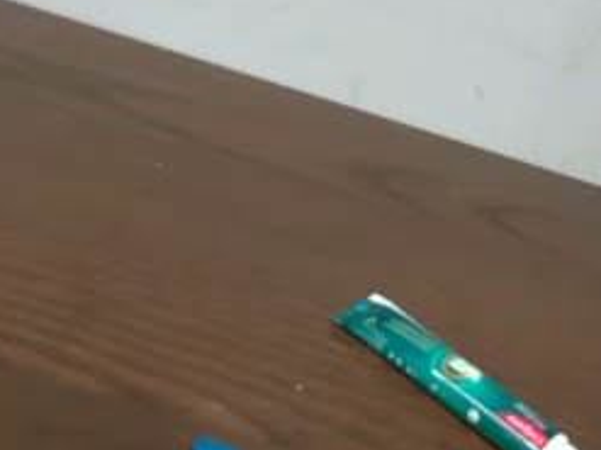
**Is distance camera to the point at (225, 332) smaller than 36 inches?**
Yes

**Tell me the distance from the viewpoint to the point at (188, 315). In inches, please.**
15 inches

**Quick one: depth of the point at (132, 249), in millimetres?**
412 millimetres

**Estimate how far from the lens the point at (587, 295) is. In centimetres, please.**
46 centimetres

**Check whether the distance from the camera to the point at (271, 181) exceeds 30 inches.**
No

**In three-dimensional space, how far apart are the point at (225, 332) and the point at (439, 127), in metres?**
0.31 metres

